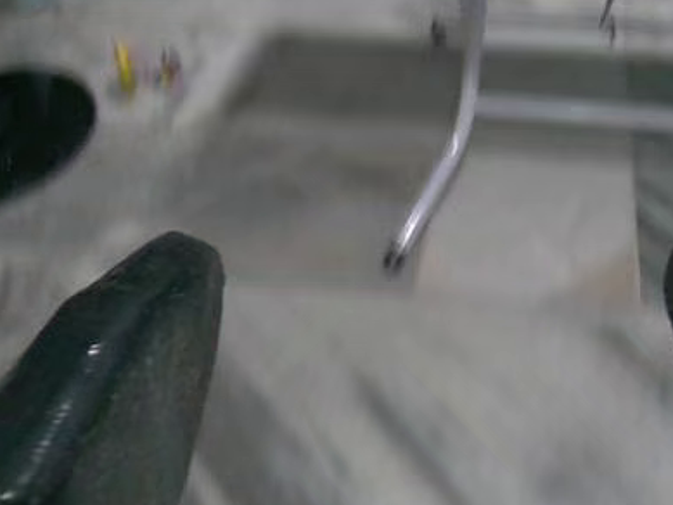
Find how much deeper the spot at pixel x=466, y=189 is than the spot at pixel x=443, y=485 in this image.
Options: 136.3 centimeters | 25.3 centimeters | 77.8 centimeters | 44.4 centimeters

25.3 centimeters

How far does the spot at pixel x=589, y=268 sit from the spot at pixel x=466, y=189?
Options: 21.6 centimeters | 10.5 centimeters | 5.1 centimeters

21.6 centimeters

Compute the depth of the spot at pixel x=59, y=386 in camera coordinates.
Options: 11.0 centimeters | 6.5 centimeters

6.5 centimeters

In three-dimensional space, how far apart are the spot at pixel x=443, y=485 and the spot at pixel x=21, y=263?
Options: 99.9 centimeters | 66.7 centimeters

66.7 centimeters

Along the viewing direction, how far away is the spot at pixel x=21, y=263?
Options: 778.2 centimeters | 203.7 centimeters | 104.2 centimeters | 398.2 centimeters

104.2 centimeters

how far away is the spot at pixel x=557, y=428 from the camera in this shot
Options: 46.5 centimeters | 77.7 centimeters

77.7 centimeters

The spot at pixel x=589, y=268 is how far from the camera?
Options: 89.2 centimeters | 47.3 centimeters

89.2 centimeters

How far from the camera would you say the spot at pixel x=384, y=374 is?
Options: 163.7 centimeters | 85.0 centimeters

85.0 centimeters

